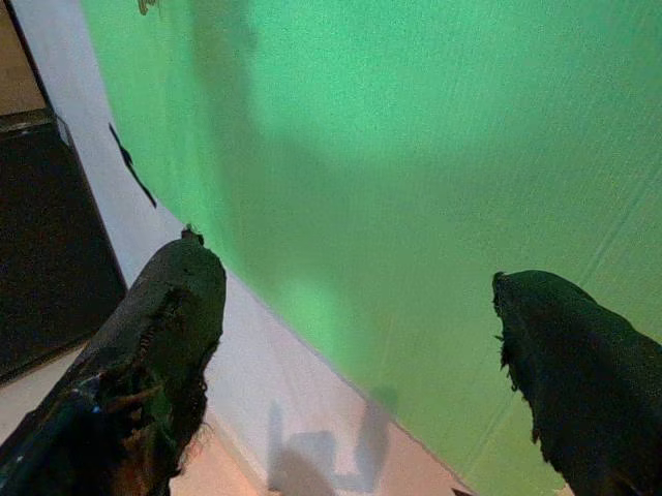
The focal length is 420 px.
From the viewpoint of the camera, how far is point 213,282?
90mm

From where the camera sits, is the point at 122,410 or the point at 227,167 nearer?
the point at 122,410

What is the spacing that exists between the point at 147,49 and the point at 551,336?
358 millimetres

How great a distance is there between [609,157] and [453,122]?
5.4 centimetres

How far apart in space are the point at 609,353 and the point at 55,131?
35.72 inches

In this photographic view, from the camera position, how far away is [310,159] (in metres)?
0.233

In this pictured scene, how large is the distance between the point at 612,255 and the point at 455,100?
74 millimetres

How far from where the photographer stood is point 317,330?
32.1 centimetres

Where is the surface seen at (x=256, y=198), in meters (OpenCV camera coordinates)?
(-0.053, -0.032, 0.302)

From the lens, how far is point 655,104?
4.34 inches

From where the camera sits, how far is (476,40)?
0.453ft

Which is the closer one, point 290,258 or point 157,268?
point 157,268

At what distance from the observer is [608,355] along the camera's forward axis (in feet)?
0.220

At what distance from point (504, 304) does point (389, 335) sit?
6.26 inches

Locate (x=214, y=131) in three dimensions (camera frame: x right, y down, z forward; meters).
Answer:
(-0.084, -0.082, 0.306)

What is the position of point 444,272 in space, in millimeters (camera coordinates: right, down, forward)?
(52, 13, 193)

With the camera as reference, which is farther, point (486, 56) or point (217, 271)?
point (486, 56)

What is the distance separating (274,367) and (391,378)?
198 mm

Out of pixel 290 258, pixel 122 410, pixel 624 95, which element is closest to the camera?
pixel 122 410

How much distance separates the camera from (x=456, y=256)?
0.602 ft

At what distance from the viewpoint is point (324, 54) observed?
0.633 feet

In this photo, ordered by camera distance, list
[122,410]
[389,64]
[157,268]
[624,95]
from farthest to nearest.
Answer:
1. [389,64]
2. [624,95]
3. [157,268]
4. [122,410]

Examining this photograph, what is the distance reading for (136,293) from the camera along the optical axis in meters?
0.076
